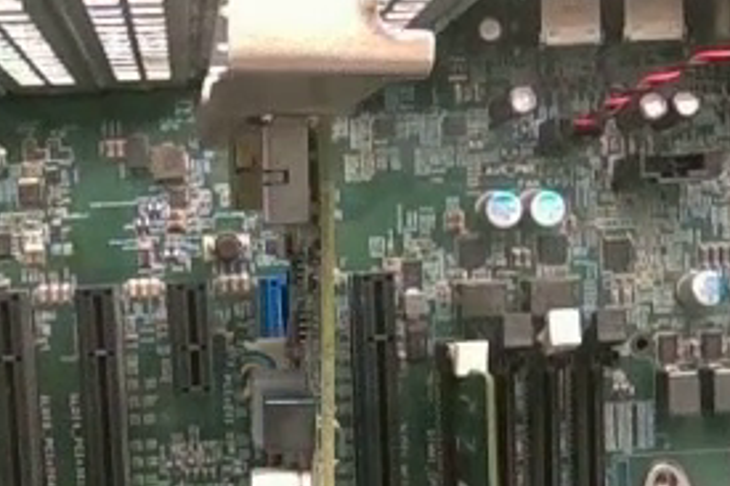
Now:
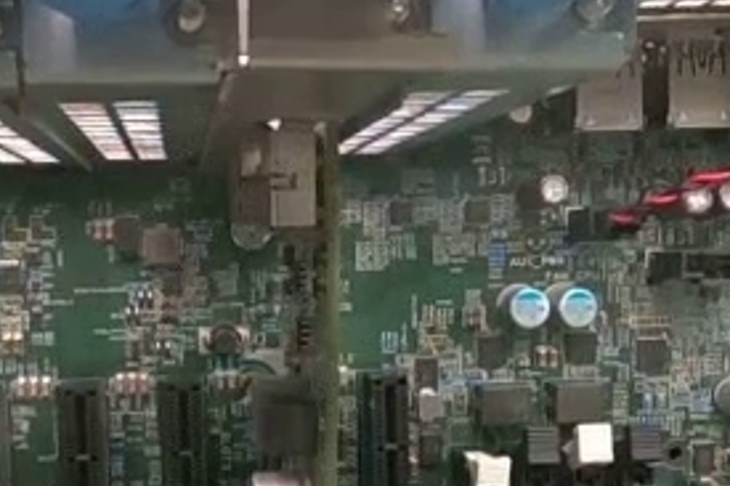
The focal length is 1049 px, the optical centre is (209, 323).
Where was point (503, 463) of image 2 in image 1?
[480, 346]
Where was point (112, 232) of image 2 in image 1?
[123, 150]
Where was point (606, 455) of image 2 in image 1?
[575, 339]
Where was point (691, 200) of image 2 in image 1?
[647, 107]
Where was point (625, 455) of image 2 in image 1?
[592, 339]
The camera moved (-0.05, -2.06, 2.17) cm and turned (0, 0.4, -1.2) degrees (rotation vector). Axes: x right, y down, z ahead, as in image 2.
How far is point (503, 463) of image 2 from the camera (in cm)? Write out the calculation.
Match in image 1: (480, 346)
Lens distortion: small
Without the rotation = (480, 346) rotated by (0, -0.4, 1.2) degrees = (472, 352)
Disparity in y = 352 − 463 = -111 px
Pixels from centre = 352 − 323 = 29 px
Depth = (focal length × move down − pixels from centre × move ahead) ÷ disparity = (1049 × (-2.06) − 29 × 2.17) ÷ (-111) = (-2160.94 − 62.93) ÷ (-111) = -2223.87 ÷ (-111) = 20.0 cm
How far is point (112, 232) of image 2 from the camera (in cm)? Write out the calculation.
Match in image 1: (123, 150)
Lens distortion: small
Without the rotation = (123, 150) rotated by (0, -0.4, 1.2) degrees = (119, 148)
Disparity in y = 148 − 232 = -84 px
Pixels from centre = 148 − 323 = -175 px
Depth = (focal length × move down − pixels from centre × move ahead) ÷ disparity = (1049 × (-2.06) − (-175) × 2.17) ÷ (-84) = (-2160.94 − (-379.75)) ÷ (-84) = -1781.19 ÷ (-84) = 21.2 cm
